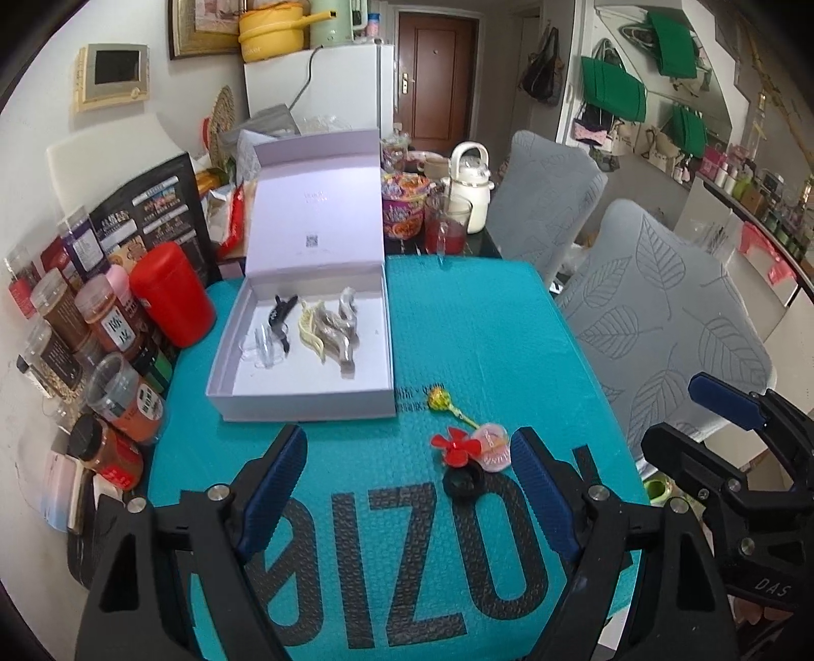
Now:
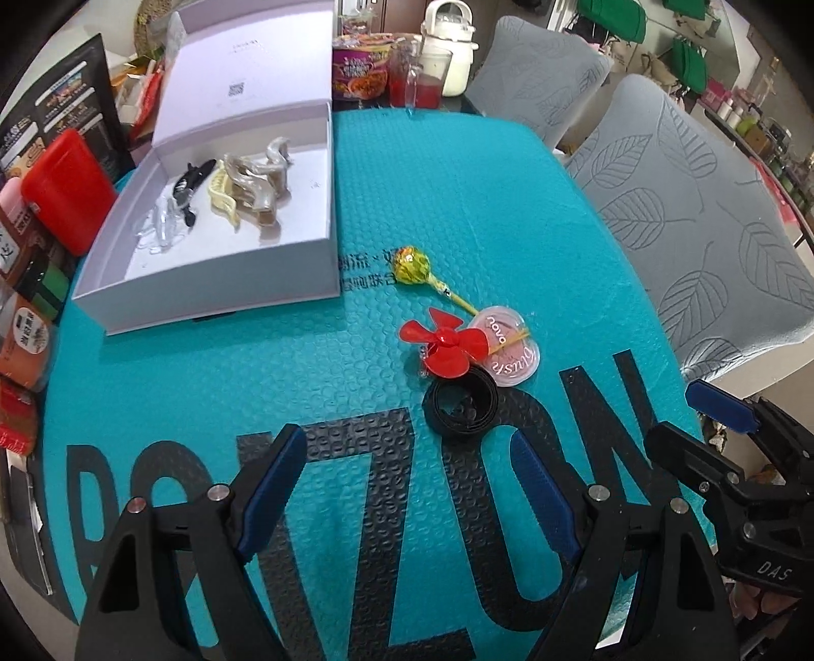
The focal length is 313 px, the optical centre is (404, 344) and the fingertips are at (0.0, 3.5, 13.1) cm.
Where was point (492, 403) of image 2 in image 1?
[482, 481]
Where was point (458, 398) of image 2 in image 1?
[463, 477]
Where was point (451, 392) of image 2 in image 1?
[459, 473]
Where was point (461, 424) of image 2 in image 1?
[464, 491]
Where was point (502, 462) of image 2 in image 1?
[488, 514]
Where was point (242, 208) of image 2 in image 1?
[327, 348]
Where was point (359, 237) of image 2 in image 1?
[407, 375]
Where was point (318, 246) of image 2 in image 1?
[386, 392]
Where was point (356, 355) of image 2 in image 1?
[405, 451]
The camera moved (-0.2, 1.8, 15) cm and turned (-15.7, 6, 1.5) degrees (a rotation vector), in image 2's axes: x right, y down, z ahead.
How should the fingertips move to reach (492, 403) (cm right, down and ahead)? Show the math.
Match in image 1: (482, 481)
Lens distortion: too large to triangulate
Depth: about 16.9 cm
Right of the camera: about 4.9 cm
Down from the camera: about 3.3 cm
Offset = (right, down, depth) - fingertips = (4.9, 3.3, 16.9) - (0.0, 3.5, 13.1) = (4.9, -0.2, 3.8) cm
Between the fingers? no
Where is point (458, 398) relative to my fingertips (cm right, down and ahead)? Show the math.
Match in image 1: (463, 477)
Lens distortion: too large to triangulate
Depth: about 19.2 cm
Right of the camera = (x - centre x) * depth / focal length = (458 - 404) * 19.2 / 313 = 3.3 cm
Down from the camera = (y - centre y) * depth / focal length = (398 - 344) * 19.2 / 313 = 3.3 cm
Offset = (right, down, depth) - fingertips = (3.3, 3.3, 19.2) - (0.0, 3.5, 13.1) = (3.3, -0.2, 6.1) cm
Between the fingers? no
